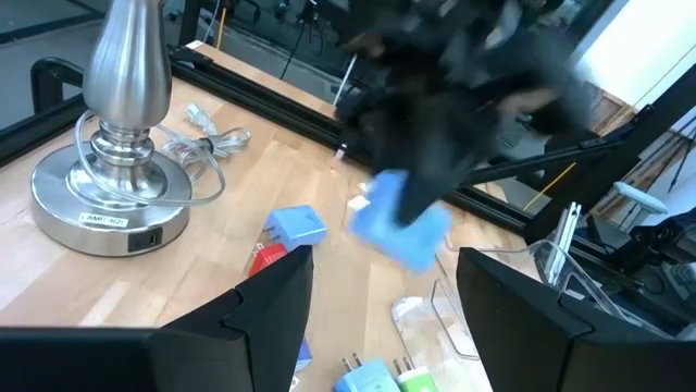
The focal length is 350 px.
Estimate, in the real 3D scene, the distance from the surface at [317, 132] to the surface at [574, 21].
Around 135.2 inches, point to point.
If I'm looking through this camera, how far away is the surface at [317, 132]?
It's roughly 24.0 inches from the lens.
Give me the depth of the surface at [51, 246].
11.6 inches.
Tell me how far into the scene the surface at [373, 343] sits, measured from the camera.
The depth is 14.4 inches.
